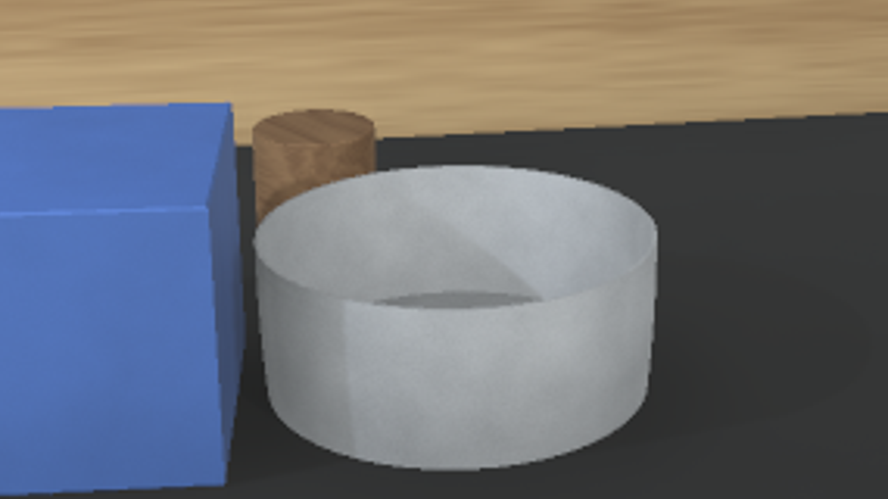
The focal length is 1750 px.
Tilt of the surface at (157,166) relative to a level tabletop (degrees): 0
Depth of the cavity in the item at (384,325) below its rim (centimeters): 4.6
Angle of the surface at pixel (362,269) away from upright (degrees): 3
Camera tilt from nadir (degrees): 68
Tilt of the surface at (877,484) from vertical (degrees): 90
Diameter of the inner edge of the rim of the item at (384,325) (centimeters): 12.3
